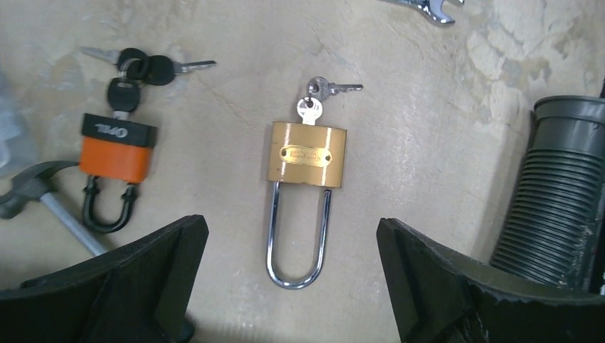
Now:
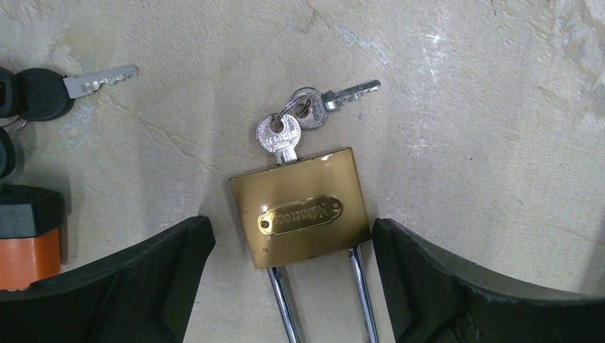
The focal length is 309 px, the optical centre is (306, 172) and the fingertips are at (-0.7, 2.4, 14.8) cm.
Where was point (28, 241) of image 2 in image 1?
[139, 149]
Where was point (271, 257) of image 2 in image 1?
[280, 175]
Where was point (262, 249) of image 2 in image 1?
[276, 168]
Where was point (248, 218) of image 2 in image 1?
[275, 146]
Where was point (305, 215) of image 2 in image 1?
[309, 156]
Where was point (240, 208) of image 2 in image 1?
[273, 140]
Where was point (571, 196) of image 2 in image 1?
[470, 170]
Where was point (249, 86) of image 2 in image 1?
[280, 80]
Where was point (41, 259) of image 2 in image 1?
[140, 164]
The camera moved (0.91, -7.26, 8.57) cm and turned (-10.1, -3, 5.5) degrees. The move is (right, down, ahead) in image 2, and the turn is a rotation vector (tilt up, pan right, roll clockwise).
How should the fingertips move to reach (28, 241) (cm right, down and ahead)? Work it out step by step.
Same point in image 1: (139, 149)
Lens distortion: small
Without the rotation = (139, 149) rotated by (10.1, 3, -5.5) degrees = (152, 110)
Disparity in y = 110 - 241 = -131 px
Pixels from centre = 110 - 172 = -62 px
Depth = (focal length × move down - pixels from centre × move ahead) / disparity = (309 × (-7.26) - (-62) × 8.57) / (-131) = (-2243.34 - (-531.34)) / (-131) = -1712 / (-131) = 13.1 cm
Right of the camera ≈ -12.0 cm
Down from the camera ≈ 3.0 cm
Offset = (right, down, depth) - fingertips = (-12.0, 3.0, 13.1) - (-0.7, 2.4, 14.8) = (-11.3, 0.6, -1.7) cm
Would the fingertips close on that exact spot? no
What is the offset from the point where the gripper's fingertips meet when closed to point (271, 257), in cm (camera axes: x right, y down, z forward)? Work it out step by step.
Same point in image 1: (280, 175)
Lens distortion: small
Without the rotation = (280, 175) rotated by (10.1, 3, -5.5) degrees = (294, 122)
Disparity in y = 122 - 257 = -135 px
Pixels from centre = 122 - 172 = -50 px
Depth = (focal length × move down - pixels from centre × move ahead) / disparity = (309 × (-7.26) - (-50) × 8.57) / (-135) = (-2243.34 - (-428.5)) / (-135) = -1814.84 / (-135) = 13.4 cm
Right of the camera = (x - centre x) × depth / focal length = (271 - 306) × 13.4 / 309 = -1.5 cm
Down from the camera = (y - centre y) × depth / focal length = (257 - 172) × 13.4 / 309 = 3.7 cm
Offset = (right, down, depth) - fingertips = (-1.5, 3.7, 13.4) - (-0.7, 2.4, 14.8) = (-0.8, 1.3, -1.4) cm
Would the fingertips close on that exact spot? yes
